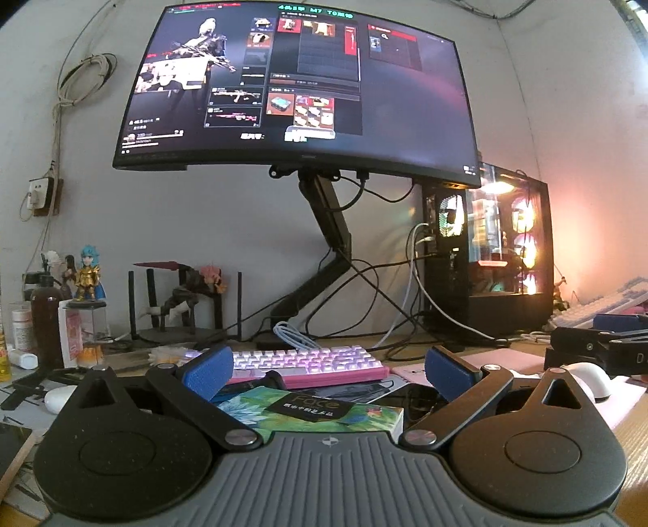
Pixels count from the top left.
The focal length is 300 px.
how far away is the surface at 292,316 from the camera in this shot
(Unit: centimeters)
68.7

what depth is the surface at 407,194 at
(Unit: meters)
0.796

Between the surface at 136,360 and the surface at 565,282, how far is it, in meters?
1.166

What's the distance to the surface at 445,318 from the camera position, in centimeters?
68.9

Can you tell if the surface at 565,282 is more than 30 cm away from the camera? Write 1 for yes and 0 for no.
1

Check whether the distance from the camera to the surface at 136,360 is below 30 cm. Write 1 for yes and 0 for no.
0

